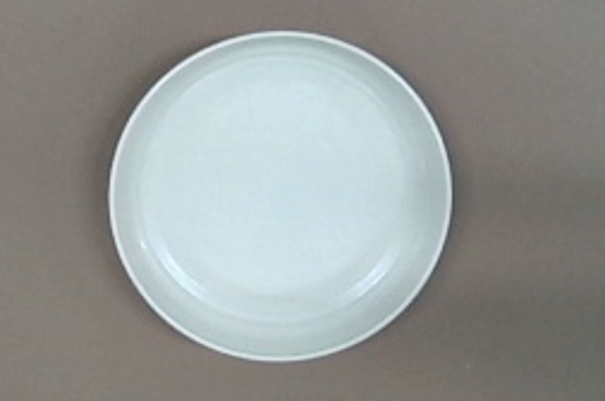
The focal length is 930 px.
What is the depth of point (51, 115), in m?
0.550
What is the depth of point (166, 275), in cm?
56.0
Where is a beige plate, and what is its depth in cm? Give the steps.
Location: (280, 196)
Edge pixels: (108, 196), (453, 196)
Size in the image = 453 - 108 = 345 px
True size ≈ 20.0 cm
Distance from the camera = focal length * true size / size in the image = 930 * 20.0 / 345 = 53.9 cm
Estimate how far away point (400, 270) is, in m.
0.554
